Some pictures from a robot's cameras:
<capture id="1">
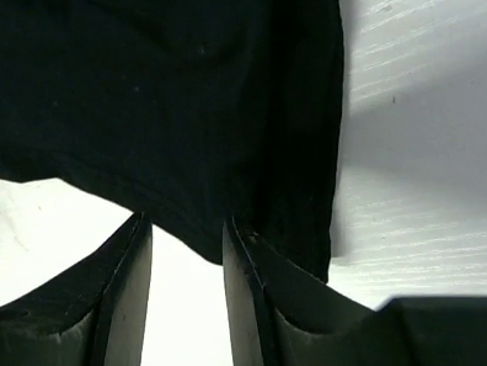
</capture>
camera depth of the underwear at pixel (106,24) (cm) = 15.1
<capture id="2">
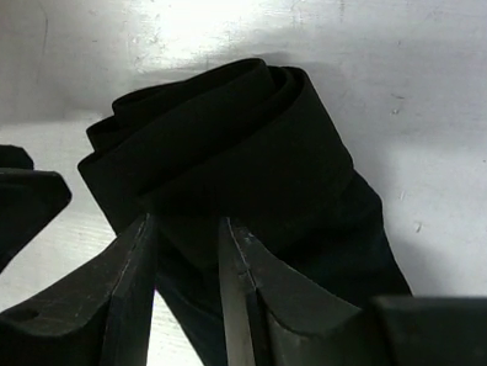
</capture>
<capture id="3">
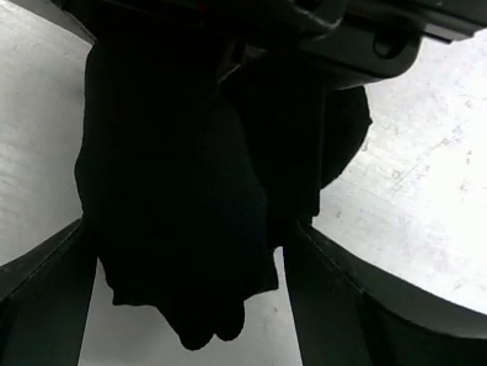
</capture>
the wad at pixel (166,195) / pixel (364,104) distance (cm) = 7.7
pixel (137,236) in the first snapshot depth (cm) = 12.0
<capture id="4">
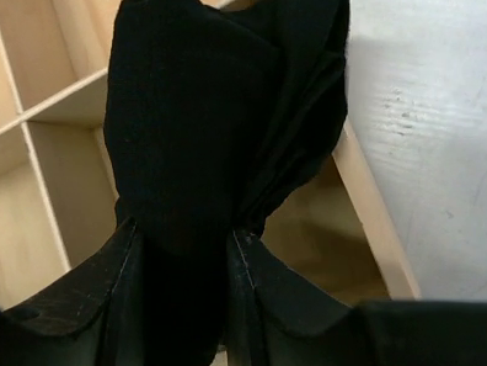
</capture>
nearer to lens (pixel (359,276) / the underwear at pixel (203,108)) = underwear at pixel (203,108)
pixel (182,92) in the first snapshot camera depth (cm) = 15.5
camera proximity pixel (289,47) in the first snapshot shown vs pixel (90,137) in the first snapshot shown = pixel (289,47) in the first snapshot shown
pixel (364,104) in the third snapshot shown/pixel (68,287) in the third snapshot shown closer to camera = pixel (68,287) in the third snapshot shown
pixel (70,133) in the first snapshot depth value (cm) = 18.9
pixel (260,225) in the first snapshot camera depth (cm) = 16.9
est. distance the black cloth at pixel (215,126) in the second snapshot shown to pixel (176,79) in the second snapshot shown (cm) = 4.1
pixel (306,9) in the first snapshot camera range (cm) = 12.9
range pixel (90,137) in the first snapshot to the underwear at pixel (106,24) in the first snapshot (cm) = 5.2
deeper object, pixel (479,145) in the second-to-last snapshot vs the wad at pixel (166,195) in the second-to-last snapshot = pixel (479,145) in the second-to-last snapshot
